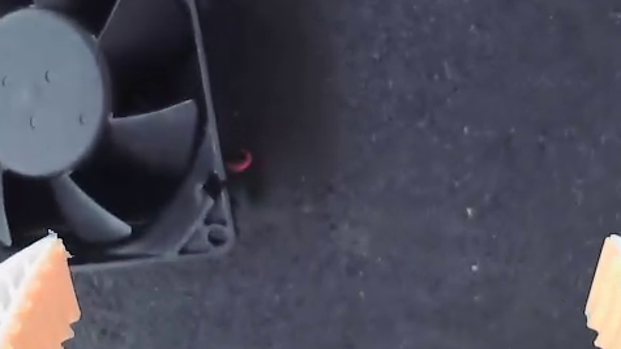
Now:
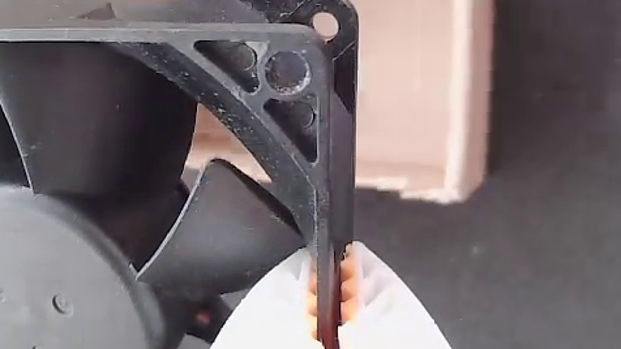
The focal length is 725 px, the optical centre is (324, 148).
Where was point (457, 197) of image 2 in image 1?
out of view
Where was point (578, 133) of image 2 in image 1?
out of view
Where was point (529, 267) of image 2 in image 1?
out of view
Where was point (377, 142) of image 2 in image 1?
out of view
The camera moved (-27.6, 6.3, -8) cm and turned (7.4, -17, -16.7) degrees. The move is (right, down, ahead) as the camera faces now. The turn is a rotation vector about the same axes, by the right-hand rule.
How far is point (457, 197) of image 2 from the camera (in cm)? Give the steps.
Match in image 1: out of view, so can't triangulate
Depth ≈ 27.8 cm
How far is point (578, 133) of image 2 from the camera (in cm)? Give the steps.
Match in image 1: out of view, so can't triangulate
Depth ≈ 34.2 cm
